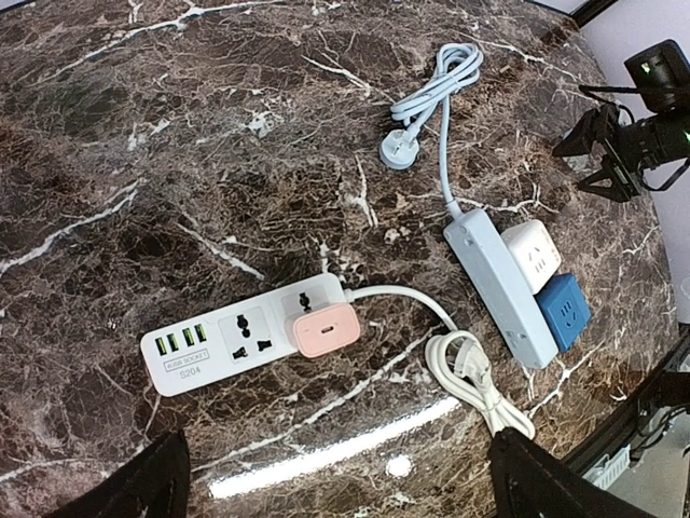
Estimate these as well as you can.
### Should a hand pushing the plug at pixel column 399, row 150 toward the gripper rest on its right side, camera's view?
Yes.

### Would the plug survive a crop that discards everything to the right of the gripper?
No.

